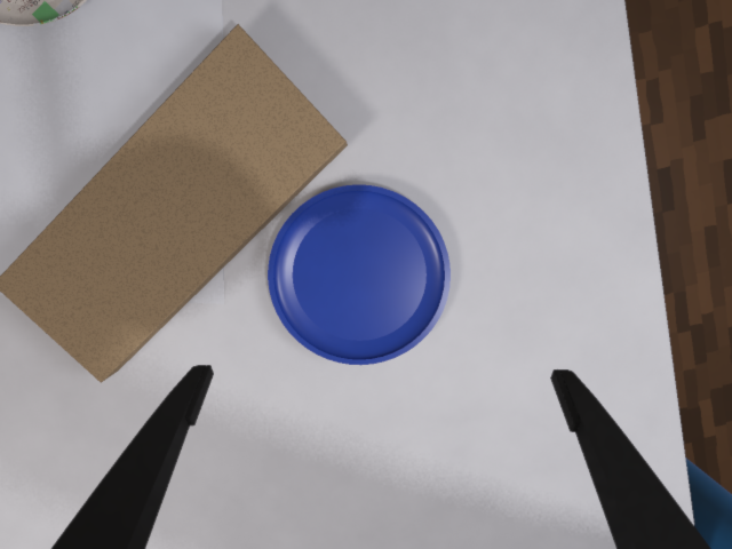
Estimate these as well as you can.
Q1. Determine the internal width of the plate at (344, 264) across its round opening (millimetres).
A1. 125

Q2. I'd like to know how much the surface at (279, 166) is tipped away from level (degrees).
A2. 0

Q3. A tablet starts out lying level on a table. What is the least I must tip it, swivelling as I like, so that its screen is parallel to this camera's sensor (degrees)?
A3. 9

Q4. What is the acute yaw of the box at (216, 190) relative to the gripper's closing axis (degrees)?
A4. 43

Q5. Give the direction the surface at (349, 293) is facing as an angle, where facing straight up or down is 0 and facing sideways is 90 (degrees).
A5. 0

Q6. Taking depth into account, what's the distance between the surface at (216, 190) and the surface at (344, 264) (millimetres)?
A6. 103

